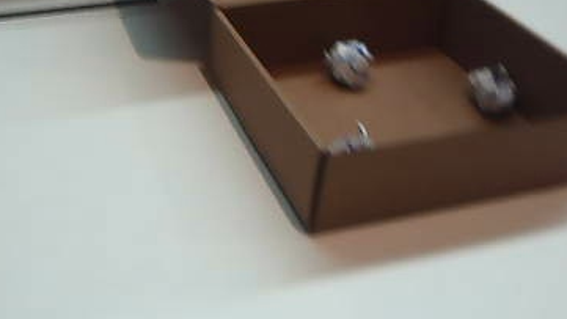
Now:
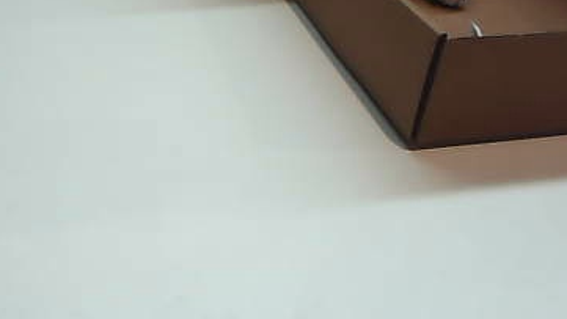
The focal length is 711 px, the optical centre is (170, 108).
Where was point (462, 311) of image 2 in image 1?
out of view
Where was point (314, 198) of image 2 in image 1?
[228, 289]
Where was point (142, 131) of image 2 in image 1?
[85, 234]
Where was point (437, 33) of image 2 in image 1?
[320, 150]
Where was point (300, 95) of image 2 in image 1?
[221, 187]
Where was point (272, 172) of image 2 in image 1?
[194, 266]
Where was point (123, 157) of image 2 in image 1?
[68, 261]
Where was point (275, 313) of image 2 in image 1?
out of view
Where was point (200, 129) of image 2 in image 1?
[134, 228]
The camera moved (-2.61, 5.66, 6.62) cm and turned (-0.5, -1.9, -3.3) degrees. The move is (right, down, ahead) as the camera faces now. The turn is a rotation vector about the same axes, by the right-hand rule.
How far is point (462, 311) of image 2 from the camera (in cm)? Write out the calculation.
Same point in image 1: out of view, so can't triangulate
Depth: about 27.1 cm
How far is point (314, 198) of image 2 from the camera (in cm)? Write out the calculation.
Same point in image 1: (228, 289)
Lens distortion: small
With the camera's turn undone = (228, 289) rotated by (0.5, 1.9, 3.3) degrees = (241, 287)
Parallax in y = 287 - 198 = 89 px
Pixels from centre = 287 - 108 = 179 px
Depth = (focal length * move down - pixels from centre * move ahead) / parallax = (711 * 5.66 - 179 * 6.62) / 89 = (4024.26 - 1184.98) / 89 = 2839.28 / 89 = 31.9 cm
